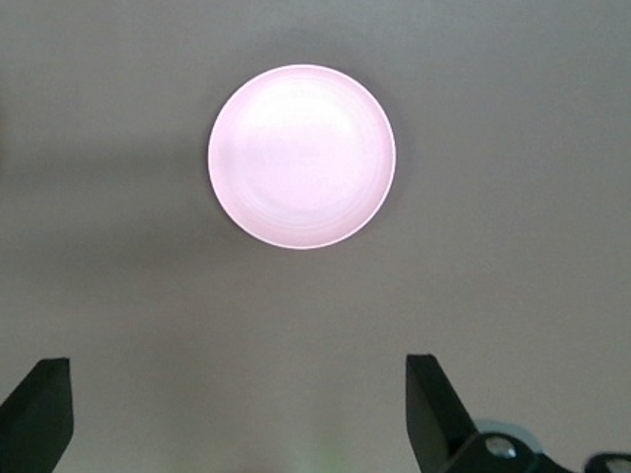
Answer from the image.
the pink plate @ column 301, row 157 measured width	19.7 cm
